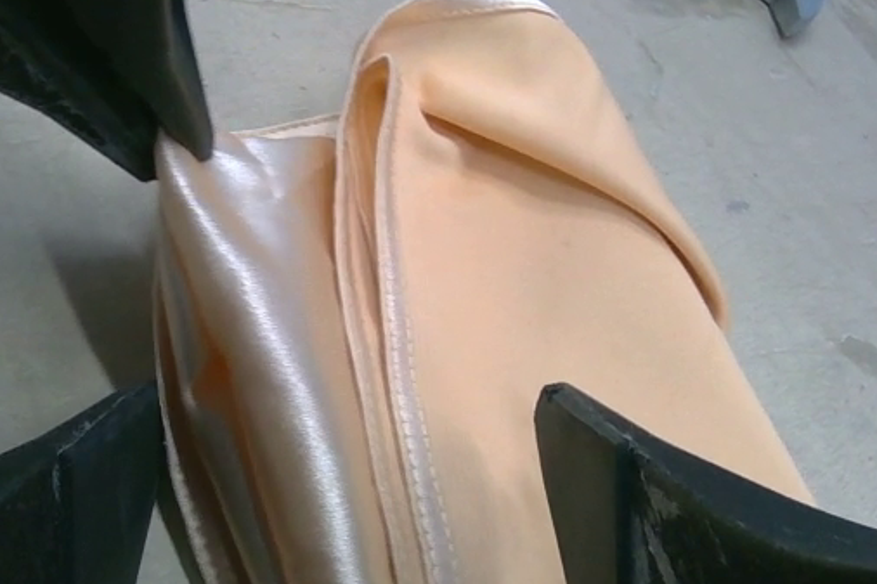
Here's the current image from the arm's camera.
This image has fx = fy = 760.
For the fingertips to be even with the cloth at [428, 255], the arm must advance 0.04 m.
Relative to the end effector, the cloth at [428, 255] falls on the right.
